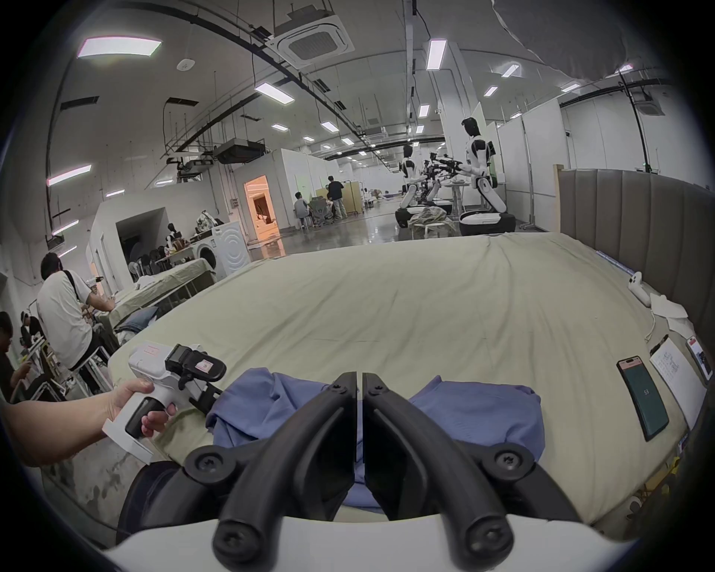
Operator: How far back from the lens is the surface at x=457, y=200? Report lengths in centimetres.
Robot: The surface at x=457, y=200 lies at roughly 392.5 centimetres from the camera.
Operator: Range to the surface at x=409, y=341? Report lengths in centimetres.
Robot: The surface at x=409, y=341 has a depth from the camera of 36.8 centimetres.
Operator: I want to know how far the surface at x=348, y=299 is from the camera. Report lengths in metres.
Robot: Seen from the camera, the surface at x=348, y=299 lies at a depth of 0.563 metres.
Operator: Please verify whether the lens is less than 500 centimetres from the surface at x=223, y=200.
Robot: no
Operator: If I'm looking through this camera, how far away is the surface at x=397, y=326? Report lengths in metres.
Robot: The estimated depth of the surface at x=397, y=326 from the camera is 0.416 metres.
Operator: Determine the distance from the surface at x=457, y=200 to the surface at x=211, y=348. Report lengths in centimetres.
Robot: The actual distance between the surface at x=457, y=200 and the surface at x=211, y=348 is close to 470.3 centimetres.
